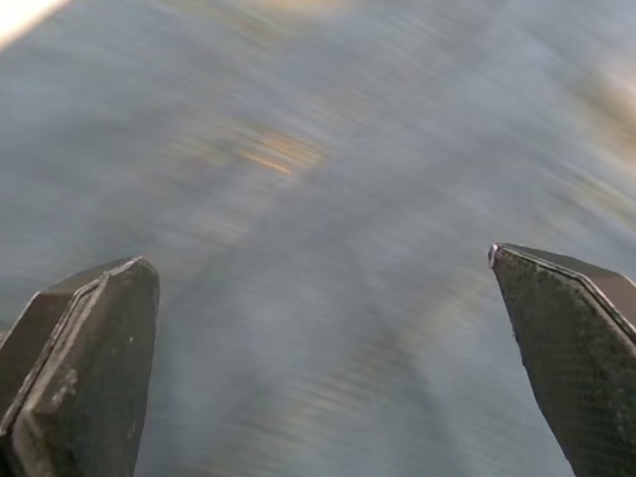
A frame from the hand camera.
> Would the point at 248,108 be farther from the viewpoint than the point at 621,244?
Yes.
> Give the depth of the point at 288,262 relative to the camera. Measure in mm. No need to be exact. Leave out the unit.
186
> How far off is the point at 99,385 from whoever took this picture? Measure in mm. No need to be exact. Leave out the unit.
67
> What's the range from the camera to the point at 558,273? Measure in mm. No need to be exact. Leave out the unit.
82
